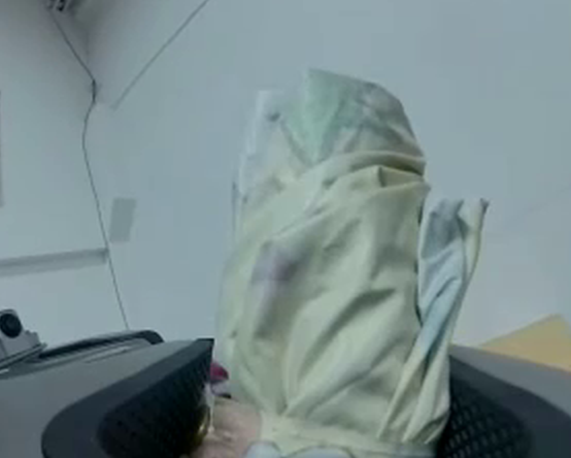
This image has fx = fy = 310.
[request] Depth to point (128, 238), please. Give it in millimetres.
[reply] 1318 mm
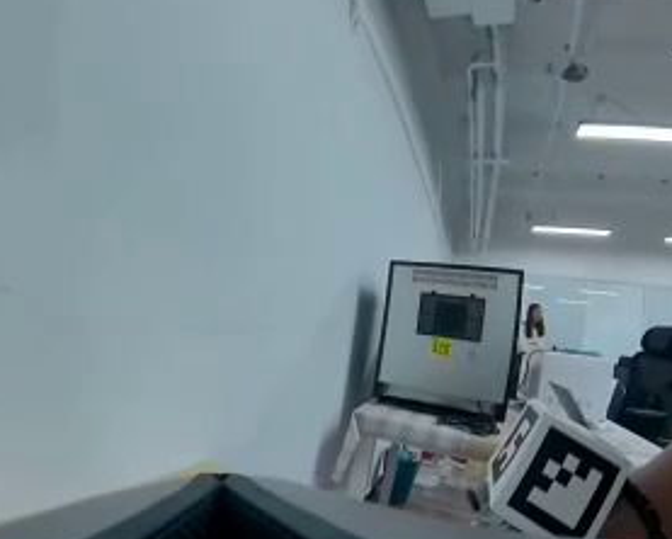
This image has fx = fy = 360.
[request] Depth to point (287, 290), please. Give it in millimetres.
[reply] 800 mm
